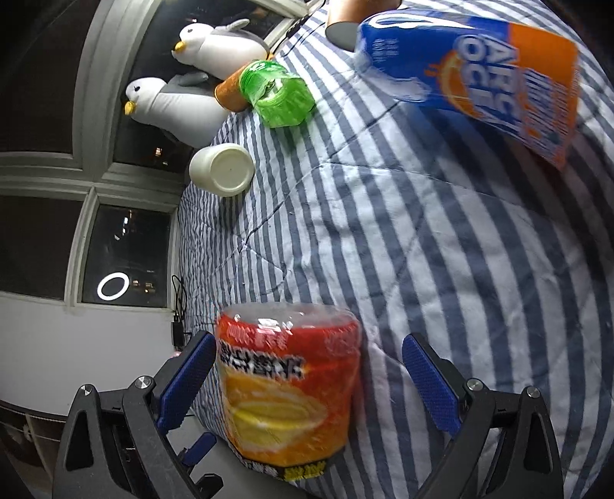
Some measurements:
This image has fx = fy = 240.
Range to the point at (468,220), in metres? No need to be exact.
~0.10 metres

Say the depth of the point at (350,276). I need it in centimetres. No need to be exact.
~16 centimetres

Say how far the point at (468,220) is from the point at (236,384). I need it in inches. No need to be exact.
~6 inches

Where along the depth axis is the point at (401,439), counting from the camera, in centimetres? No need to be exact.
~11 centimetres

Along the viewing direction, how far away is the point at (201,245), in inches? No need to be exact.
~18 inches

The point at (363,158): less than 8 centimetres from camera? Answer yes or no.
no

